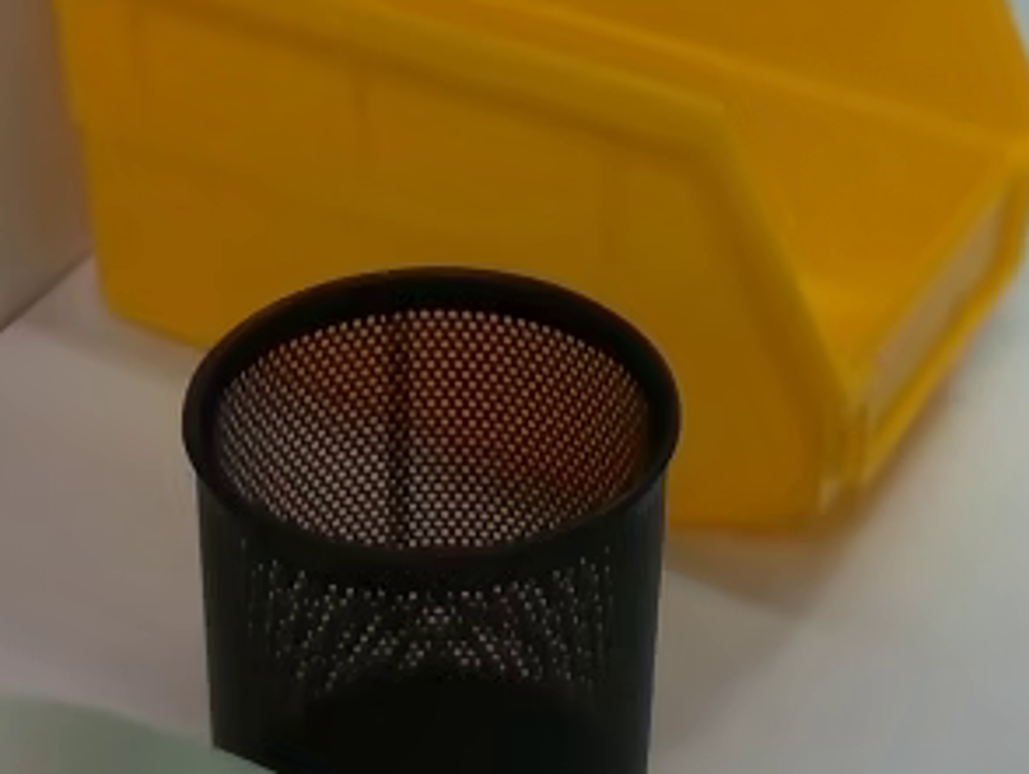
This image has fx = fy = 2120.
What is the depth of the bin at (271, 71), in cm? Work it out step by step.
Real span ≈ 24.0 cm
Edges: (61, 18), (1020, 253)
Span in pixels = √((1020 − 61)² + (253 − 18)²) = 987 px
Distance = focal length × real span ÷ span in pixels = 2120 × 24.0 ÷ 987 = 51.6 cm
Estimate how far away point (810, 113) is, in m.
0.561
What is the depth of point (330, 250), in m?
0.497
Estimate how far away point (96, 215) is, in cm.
53.2
